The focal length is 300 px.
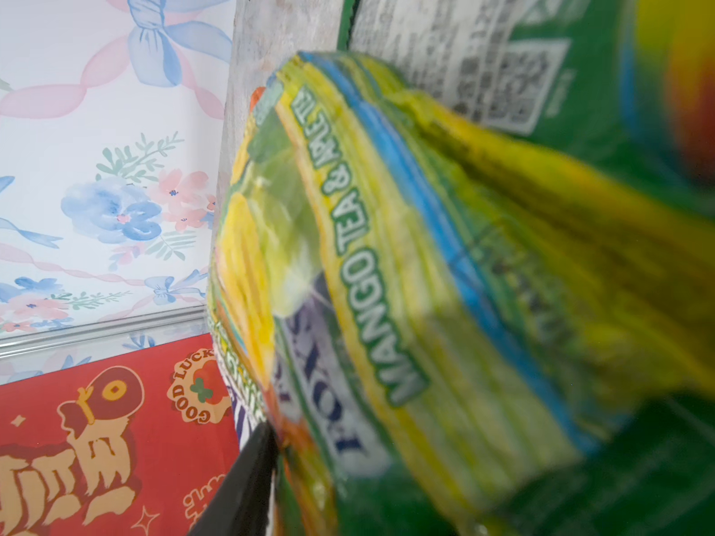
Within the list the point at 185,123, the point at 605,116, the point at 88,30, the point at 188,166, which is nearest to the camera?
the point at 605,116

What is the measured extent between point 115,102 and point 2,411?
1.041 ft

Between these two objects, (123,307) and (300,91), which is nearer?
(300,91)

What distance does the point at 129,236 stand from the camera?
501 mm

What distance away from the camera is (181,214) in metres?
0.507

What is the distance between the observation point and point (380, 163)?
0.060m

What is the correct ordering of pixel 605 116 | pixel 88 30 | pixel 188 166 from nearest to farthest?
pixel 605 116 < pixel 88 30 < pixel 188 166

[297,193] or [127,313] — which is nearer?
[297,193]

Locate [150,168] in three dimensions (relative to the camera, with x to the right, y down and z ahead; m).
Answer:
(-0.308, -0.139, 0.412)

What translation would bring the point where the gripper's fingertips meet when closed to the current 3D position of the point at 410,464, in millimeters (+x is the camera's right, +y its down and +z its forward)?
(21, -20, -41)

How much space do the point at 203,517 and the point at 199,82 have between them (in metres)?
0.421

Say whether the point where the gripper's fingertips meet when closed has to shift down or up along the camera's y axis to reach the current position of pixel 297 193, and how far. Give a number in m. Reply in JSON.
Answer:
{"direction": "up", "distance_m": 0.067}

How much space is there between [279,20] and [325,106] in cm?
17.9

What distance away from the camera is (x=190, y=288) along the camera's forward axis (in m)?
0.719

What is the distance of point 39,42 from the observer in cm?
25.7

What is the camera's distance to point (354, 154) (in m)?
0.063

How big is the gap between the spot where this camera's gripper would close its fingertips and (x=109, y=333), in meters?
0.870

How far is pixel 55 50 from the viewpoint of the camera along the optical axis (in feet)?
0.873

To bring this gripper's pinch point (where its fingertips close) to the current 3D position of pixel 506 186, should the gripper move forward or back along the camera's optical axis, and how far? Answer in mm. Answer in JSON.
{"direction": "back", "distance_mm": 39}

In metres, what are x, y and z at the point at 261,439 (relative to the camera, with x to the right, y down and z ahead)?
(-0.024, 0.040, 0.073)

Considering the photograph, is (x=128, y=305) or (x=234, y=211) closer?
(x=234, y=211)

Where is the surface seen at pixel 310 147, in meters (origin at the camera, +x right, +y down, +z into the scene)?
(-0.012, -0.027, 0.070)

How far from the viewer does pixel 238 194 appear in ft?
0.282

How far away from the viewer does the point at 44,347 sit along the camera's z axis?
62.2cm

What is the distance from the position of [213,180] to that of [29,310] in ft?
1.660

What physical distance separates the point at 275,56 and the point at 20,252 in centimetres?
56.4
